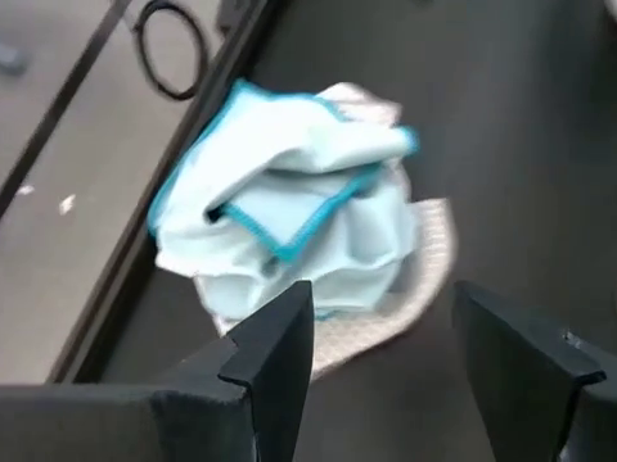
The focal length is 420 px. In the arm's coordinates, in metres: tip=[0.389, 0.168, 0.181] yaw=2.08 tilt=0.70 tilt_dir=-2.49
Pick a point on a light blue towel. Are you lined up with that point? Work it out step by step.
Light blue towel: at (279, 211)
Going straight down, the gripper lands at: (394, 353)
Error right in the picture ≈ -0.051 m
Error up in the picture ≈ 0.060 m
Picture right, in the arm's axes = (cos(yaw), sin(yaw)) = (cos(2.08), sin(2.08)) = (-0.487, 0.873)
Picture up, in the arm's axes = (-sin(yaw), cos(yaw)) = (-0.873, -0.487)
Move = error right · picture right + error up · picture up = -0.051 · (-0.487, 0.873) + 0.060 · (-0.873, -0.487) = (-0.028, -0.074) m
Target = tip + move = (0.389, 0.168) + (-0.028, -0.074) = (0.361, 0.094) m
Length of the move = √((-0.028)² + (-0.074)²) = 0.079 m
Lined up (within 0.02 m)? 0.079 ≥ 0.02, so no
